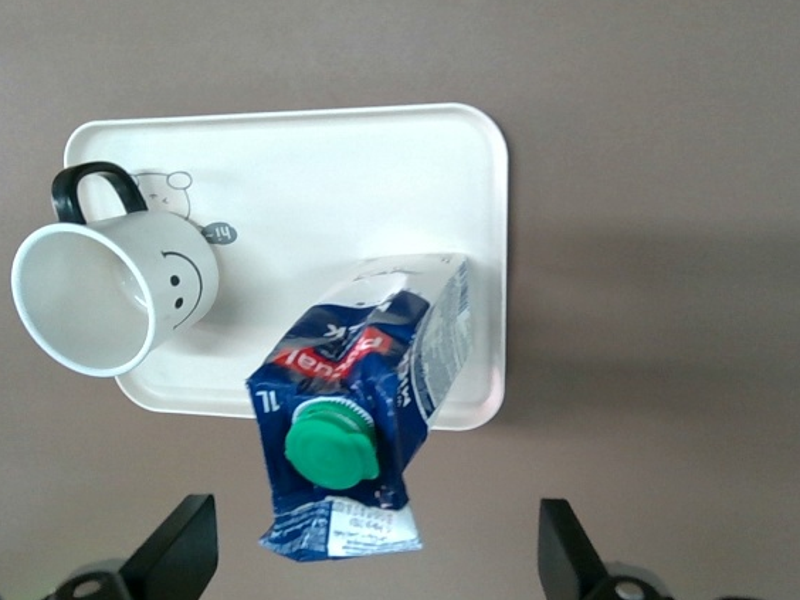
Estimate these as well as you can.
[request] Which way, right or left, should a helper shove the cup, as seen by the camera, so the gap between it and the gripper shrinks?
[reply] right
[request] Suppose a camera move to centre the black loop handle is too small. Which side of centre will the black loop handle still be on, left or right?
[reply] left
